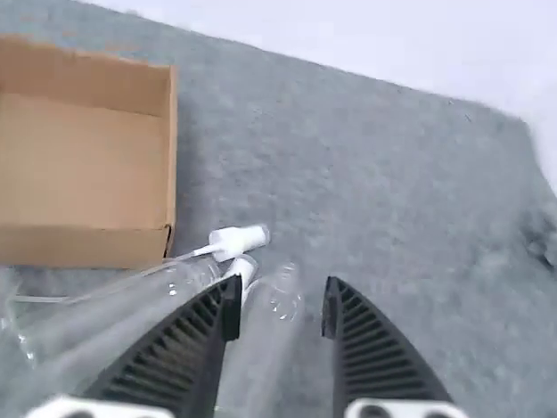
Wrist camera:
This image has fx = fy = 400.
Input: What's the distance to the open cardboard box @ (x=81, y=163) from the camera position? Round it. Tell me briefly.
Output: Somewhere near 0.33 m.
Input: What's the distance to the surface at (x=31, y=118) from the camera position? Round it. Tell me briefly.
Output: Somewhere near 0.34 m.
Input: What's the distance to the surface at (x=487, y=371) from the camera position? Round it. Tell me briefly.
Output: Somewhere near 0.33 m.
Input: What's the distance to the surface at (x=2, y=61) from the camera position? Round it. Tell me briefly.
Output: Somewhere near 0.32 m.
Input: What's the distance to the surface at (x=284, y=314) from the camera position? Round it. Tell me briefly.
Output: Somewhere near 0.30 m.
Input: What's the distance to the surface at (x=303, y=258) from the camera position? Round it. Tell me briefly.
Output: Somewhere near 0.34 m.
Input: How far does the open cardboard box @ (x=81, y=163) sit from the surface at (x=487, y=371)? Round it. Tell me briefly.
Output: approx 0.37 m
